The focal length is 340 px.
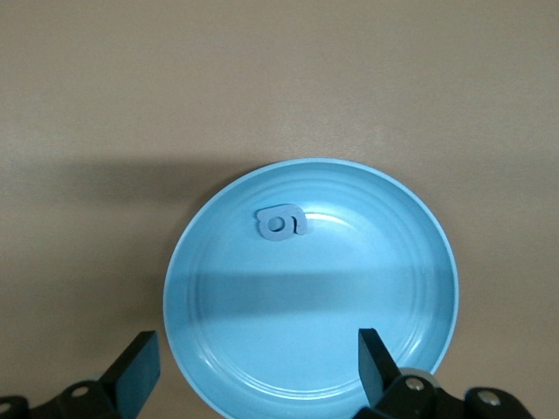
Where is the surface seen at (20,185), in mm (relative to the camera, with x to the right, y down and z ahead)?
(-174, -17, 223)

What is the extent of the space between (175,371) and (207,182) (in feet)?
0.466

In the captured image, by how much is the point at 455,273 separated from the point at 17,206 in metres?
0.296

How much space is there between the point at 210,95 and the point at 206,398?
204 millimetres

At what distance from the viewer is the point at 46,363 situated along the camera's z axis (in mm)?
241

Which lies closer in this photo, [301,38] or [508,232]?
[301,38]

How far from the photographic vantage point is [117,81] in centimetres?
21.9

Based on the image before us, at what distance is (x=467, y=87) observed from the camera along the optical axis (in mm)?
235

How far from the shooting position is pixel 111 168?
0.226 meters

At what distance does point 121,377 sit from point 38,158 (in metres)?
0.177

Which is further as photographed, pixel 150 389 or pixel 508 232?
pixel 508 232

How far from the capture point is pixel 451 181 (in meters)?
0.242

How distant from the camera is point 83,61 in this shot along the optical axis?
0.709 feet

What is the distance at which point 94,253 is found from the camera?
0.233 metres

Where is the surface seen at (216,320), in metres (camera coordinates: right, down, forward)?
(-0.046, 0.077, 0.238)

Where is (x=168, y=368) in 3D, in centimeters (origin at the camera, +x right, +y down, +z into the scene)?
(-8.3, 11.6, 24.7)

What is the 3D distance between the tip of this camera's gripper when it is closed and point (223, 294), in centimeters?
7.9

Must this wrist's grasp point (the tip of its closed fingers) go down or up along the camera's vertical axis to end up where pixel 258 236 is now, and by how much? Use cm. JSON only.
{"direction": "up", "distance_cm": 4.2}

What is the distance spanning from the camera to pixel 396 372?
0.115 m

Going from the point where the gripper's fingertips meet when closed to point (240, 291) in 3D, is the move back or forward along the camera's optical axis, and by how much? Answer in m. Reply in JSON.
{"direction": "forward", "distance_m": 0.074}

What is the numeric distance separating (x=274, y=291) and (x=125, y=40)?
19.4 centimetres

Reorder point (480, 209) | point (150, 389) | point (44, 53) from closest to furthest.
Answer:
point (150, 389), point (44, 53), point (480, 209)

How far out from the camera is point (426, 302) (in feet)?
0.785

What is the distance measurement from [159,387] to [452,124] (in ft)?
0.939

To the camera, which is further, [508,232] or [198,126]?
[508,232]

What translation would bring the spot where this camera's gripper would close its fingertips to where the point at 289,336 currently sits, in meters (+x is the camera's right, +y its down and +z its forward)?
(0.017, 0.032, 0.081)

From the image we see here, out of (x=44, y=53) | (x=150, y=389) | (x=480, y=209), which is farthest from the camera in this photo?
(x=480, y=209)
